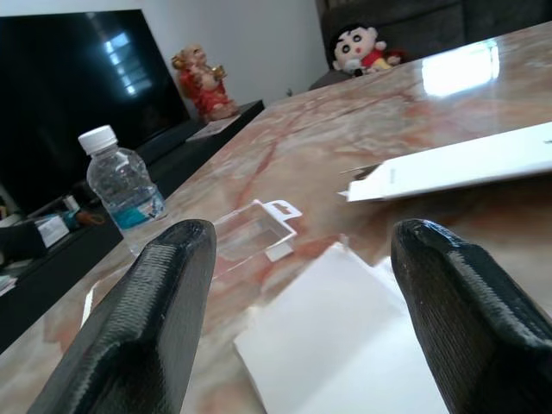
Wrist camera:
Question: Depth order question: does point (104,308) come after point (335,260) going away from the camera? True or false?
Answer: False

Question: Determine whether point (540,141) is positioned at a distance of less than 570 millimeters from the camera. True or false?
Answer: True

Question: Compare the depth of point (534,267) and point (455,127). Which is farther? Answer in a sentence.
Answer: I think point (455,127).

